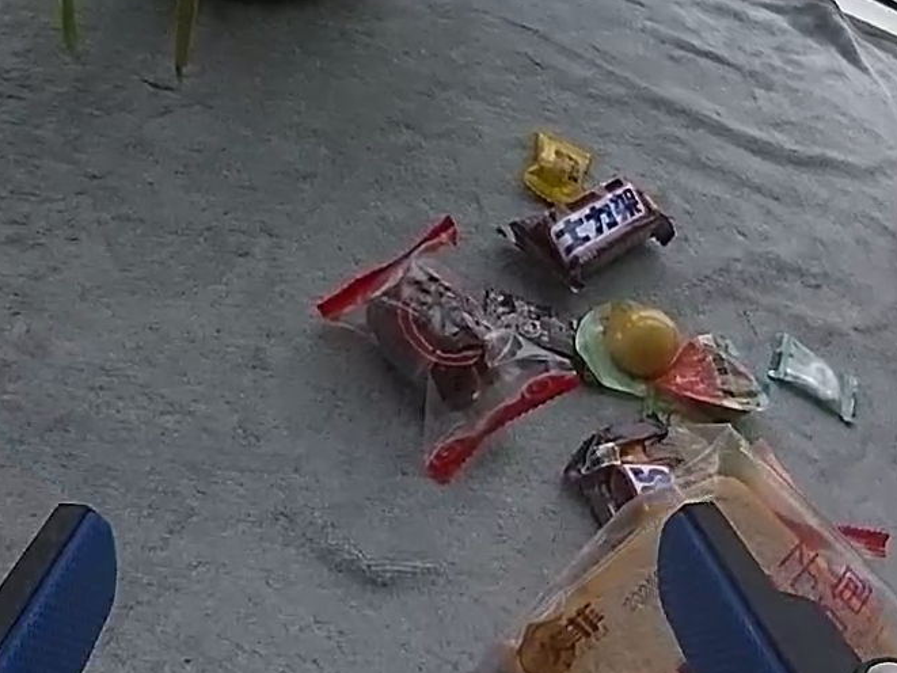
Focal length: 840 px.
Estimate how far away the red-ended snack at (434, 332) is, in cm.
27.4
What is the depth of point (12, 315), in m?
0.257
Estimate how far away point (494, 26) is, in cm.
43.9
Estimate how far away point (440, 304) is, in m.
0.262
